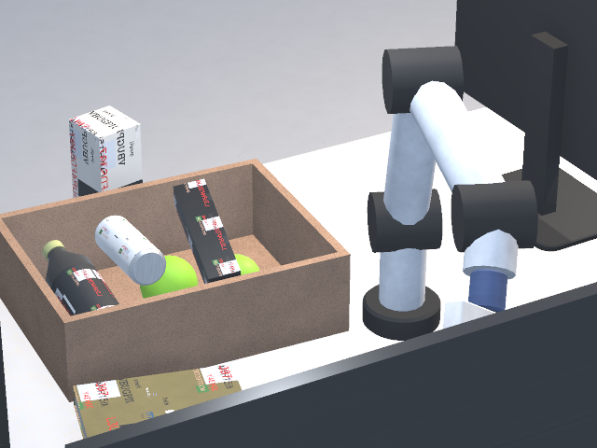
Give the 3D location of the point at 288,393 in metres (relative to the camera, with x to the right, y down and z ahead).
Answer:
(-0.010, 0.169, 2.054)

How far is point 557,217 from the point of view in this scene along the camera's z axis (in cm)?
302.8

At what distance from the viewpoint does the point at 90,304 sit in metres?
2.688

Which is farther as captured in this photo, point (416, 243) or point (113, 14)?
point (113, 14)

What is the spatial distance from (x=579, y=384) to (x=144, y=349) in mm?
632

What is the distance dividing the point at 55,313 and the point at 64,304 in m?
0.123

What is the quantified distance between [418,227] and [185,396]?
38.0 centimetres

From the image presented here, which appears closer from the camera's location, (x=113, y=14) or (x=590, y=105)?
(x=590, y=105)

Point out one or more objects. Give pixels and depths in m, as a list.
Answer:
- can (130,250): 2.729 m

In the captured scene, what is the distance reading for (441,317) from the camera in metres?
2.803

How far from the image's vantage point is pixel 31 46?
5.786 m

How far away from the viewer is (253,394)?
204.3 cm

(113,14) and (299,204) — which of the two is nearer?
(299,204)

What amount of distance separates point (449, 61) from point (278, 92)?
3055mm

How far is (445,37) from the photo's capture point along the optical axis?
5.848m

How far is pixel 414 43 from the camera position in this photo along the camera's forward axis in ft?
19.073

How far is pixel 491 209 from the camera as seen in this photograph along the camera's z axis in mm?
2379

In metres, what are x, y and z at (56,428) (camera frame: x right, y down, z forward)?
(-0.303, 0.257, 2.573)
